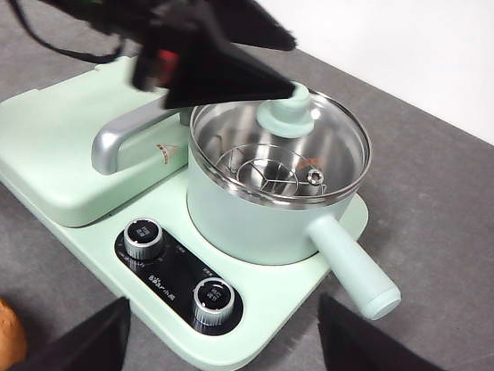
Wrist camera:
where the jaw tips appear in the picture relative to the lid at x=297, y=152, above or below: below
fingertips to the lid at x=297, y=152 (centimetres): 29.0
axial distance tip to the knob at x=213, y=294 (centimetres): 16.9
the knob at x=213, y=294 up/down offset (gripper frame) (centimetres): down 10.4
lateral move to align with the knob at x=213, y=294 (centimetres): left 0.9
